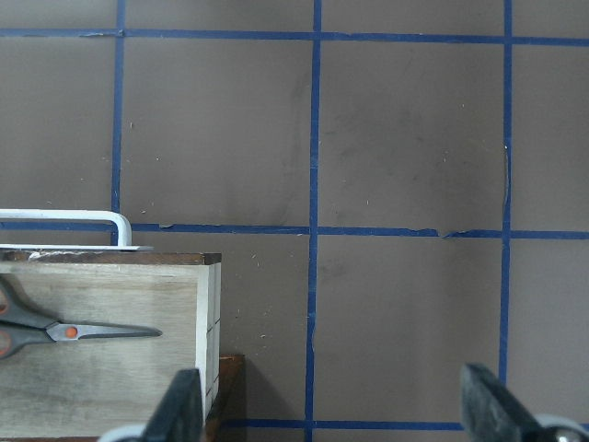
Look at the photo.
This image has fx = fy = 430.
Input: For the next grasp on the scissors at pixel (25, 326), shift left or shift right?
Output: Left
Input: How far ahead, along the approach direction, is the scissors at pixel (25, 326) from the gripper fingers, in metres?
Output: 0.224m
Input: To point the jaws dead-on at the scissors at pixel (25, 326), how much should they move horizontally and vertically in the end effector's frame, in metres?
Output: 0.264m left, 0.062m down
